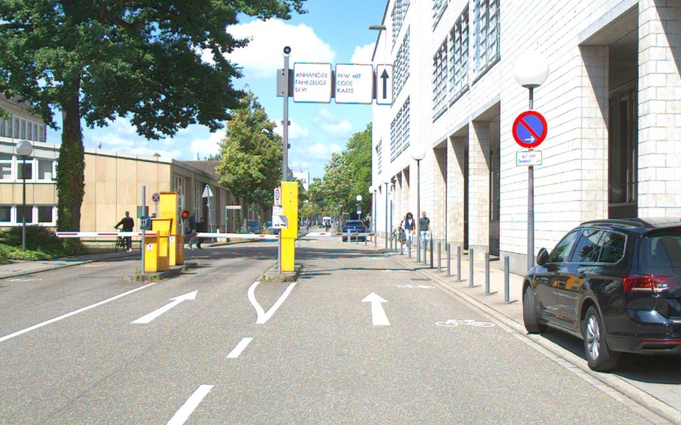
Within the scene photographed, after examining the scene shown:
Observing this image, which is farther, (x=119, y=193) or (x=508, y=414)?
(x=119, y=193)

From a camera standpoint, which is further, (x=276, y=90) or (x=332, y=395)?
(x=276, y=90)

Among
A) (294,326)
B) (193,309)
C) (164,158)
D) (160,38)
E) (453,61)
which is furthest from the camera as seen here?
(164,158)

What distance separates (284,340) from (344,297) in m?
5.77

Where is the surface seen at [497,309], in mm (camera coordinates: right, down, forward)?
(2634, 1561, 13798)

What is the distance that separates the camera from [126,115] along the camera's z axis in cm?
3889

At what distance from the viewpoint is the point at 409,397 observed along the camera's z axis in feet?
22.9

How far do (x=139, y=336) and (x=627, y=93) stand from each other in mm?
16145

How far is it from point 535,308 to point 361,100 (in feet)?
41.4

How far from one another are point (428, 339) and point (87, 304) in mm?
7000

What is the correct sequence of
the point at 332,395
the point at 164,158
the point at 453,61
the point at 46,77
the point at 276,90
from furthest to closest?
the point at 164,158, the point at 453,61, the point at 46,77, the point at 276,90, the point at 332,395

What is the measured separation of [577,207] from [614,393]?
31.8ft

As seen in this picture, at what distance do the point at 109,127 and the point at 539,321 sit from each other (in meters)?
31.6

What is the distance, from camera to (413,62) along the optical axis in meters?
49.2

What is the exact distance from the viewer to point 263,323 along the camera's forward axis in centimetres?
1198

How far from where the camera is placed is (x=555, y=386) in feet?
25.0

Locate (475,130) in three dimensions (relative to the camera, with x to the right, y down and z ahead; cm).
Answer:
(476, -275, 2907)

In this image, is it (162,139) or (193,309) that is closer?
(193,309)

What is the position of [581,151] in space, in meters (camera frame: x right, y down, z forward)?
(4.89, -1.18, 16.65)

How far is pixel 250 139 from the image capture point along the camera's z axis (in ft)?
212

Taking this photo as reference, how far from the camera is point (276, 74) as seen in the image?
2260 centimetres

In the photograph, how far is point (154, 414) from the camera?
21.2 ft

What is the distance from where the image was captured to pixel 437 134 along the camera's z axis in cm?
3820
